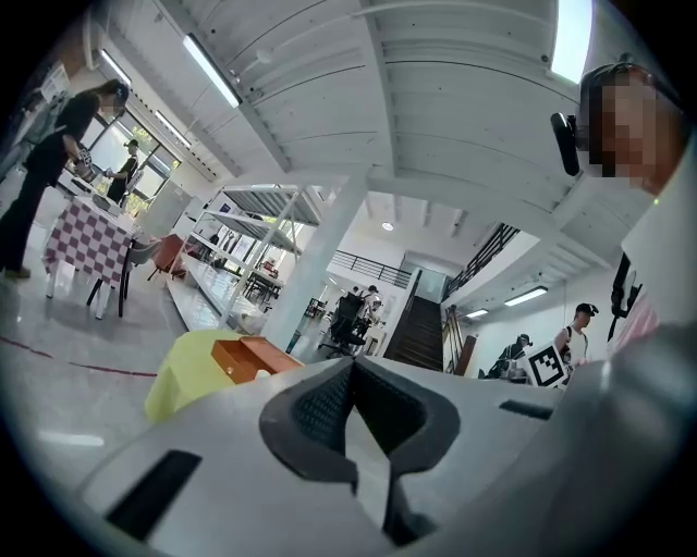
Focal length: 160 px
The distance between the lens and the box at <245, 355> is 1.7 ft.
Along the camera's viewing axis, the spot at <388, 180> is 5.9 ft out.
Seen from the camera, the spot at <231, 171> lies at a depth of 10.0 ft.
